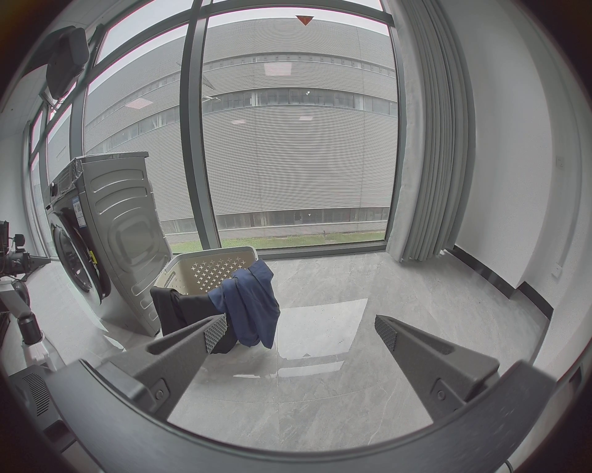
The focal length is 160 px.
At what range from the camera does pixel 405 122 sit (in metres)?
0.869

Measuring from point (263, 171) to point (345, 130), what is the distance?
2.062ft

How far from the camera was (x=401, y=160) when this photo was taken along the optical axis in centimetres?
101.3

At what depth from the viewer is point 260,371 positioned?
487 millimetres

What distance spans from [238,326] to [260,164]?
3.102 feet

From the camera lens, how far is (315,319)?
713 mm

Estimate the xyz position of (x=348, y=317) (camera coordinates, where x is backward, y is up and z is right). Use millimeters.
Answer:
(-711, -394, 251)

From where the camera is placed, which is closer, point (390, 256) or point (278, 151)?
point (278, 151)

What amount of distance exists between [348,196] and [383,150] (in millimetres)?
451

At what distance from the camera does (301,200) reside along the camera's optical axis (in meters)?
1.136

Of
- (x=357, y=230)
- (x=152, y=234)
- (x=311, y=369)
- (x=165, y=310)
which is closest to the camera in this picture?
(x=165, y=310)

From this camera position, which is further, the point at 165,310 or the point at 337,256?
the point at 337,256

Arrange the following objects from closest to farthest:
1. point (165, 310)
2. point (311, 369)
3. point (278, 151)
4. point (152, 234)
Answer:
point (165, 310) < point (311, 369) < point (152, 234) < point (278, 151)

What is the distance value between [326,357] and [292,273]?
1.907ft

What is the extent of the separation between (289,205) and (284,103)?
2.299ft

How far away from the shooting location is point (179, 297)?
16.57 inches

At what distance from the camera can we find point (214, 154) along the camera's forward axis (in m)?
0.937

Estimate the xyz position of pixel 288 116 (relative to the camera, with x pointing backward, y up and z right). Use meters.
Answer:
(-0.889, 0.773, -0.050)

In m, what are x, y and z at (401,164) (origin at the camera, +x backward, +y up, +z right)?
(-1.020, 0.547, 0.795)

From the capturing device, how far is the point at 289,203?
113.8 centimetres

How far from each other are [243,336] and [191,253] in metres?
0.410

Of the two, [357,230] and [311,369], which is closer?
[311,369]

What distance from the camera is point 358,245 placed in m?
1.284
